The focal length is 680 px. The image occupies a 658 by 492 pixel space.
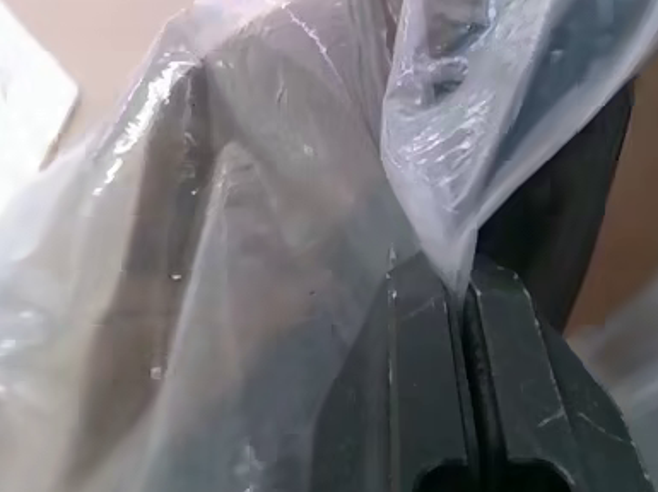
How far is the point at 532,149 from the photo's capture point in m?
0.094

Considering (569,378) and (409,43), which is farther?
(409,43)

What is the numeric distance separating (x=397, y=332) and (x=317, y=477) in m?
0.019

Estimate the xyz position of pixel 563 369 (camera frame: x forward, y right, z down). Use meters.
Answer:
(0.068, 0.024, 0.013)

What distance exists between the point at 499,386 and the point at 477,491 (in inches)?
0.40

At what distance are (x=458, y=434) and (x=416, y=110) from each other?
0.060 metres

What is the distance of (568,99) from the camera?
0.311ft

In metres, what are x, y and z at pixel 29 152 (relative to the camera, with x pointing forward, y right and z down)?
(0.293, -0.125, -0.039)

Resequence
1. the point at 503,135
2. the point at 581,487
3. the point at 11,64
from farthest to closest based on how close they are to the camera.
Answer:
the point at 11,64 > the point at 503,135 > the point at 581,487

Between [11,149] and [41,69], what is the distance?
0.134 feet

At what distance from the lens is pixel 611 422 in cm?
6.4

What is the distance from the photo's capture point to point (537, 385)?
0.066 meters

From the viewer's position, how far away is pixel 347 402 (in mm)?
68

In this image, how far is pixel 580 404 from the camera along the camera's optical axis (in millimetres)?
65

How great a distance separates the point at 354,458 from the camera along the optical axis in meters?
0.061

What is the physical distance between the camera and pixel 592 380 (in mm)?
68

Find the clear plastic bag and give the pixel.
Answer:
(269, 173)

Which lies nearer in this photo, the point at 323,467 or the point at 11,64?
the point at 323,467
